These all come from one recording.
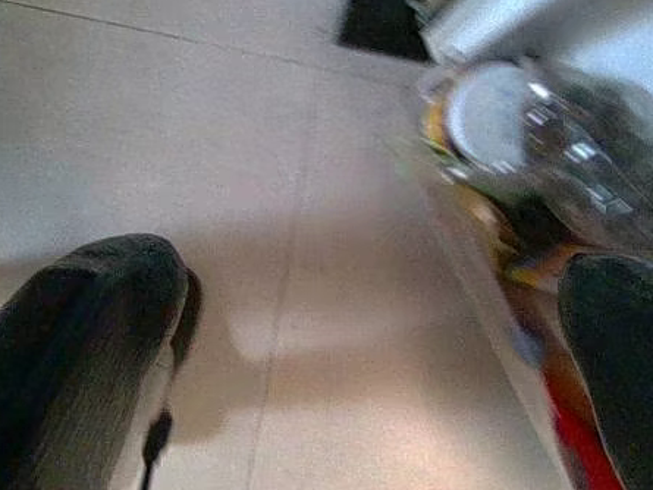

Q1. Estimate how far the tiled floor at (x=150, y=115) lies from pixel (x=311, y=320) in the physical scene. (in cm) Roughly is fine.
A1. In the real scene, pixel (x=311, y=320) and the tiled floor at (x=150, y=115) are separated by 28 cm, point to point.

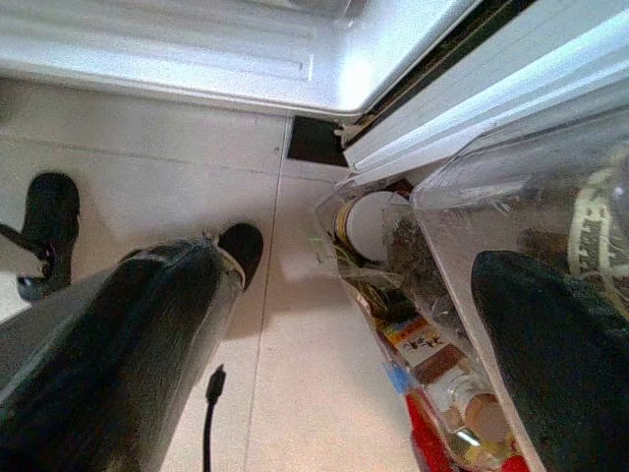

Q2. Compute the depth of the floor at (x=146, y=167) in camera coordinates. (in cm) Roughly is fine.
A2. From the viewpoint of this photo, the floor at (x=146, y=167) is 62 cm away.

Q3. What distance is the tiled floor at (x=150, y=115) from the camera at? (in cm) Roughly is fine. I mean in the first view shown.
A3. The estimated depth of the tiled floor at (x=150, y=115) from the camera is 62 cm.

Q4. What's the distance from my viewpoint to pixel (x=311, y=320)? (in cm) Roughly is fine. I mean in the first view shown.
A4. The distance between the camera and pixel (x=311, y=320) comes out to 66 cm.

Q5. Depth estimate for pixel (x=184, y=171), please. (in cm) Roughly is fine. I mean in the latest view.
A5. Pixel (x=184, y=171) lies at roughly 62 cm from the camera.

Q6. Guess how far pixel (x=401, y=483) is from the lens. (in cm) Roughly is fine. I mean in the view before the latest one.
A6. Measured from the camera, pixel (x=401, y=483) is 68 cm away.

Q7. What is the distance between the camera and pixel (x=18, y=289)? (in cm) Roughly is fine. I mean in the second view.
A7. The range from the camera to pixel (x=18, y=289) is 57 cm.

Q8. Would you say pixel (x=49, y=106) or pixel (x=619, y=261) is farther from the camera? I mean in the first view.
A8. In terms of distance to the camera, between pixel (x=49, y=106) and pixel (x=619, y=261) the larger belongs to pixel (x=49, y=106).

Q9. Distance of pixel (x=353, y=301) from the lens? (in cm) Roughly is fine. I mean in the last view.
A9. The distance from the camera to pixel (x=353, y=301) is 66 cm.

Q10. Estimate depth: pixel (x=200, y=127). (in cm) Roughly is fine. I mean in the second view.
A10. From where the picture was taken, pixel (x=200, y=127) is about 63 cm away.

